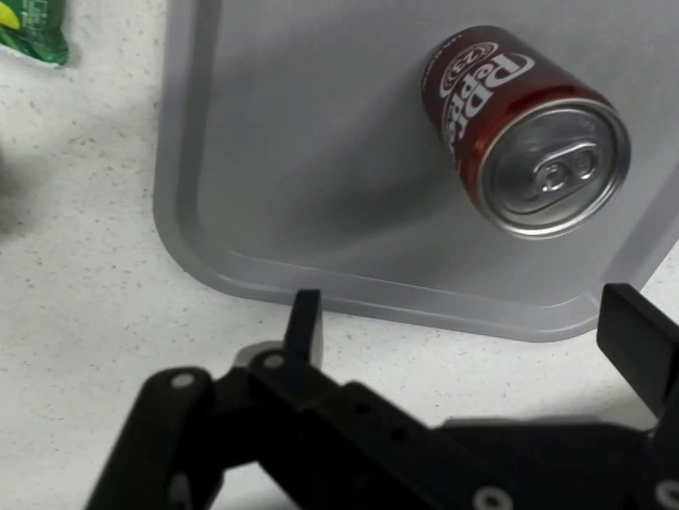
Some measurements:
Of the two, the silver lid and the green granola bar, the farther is the green granola bar.
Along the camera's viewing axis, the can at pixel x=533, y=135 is 17 cm out.
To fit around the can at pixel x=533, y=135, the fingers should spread 6 cm.
